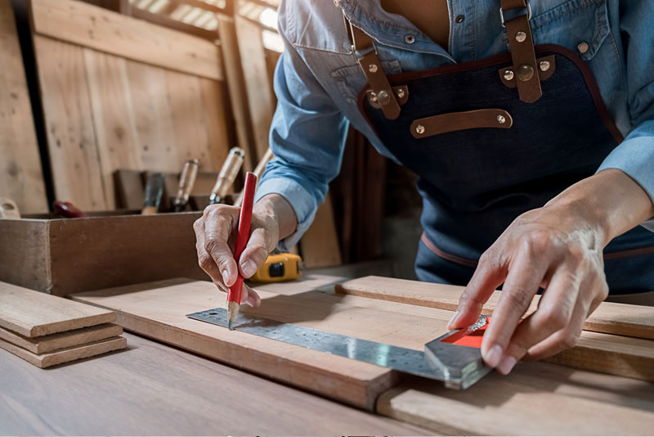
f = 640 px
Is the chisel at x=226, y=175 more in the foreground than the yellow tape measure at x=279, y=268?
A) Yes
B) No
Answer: B
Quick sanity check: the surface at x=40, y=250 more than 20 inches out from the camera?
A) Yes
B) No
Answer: A
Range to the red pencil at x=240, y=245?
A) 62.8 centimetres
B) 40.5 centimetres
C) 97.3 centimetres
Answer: A
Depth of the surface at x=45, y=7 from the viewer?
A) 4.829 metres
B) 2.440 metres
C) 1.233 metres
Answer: C
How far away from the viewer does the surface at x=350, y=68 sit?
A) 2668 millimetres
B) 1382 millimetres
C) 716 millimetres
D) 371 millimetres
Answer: C
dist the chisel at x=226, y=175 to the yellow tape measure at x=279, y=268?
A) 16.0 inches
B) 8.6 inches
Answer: B
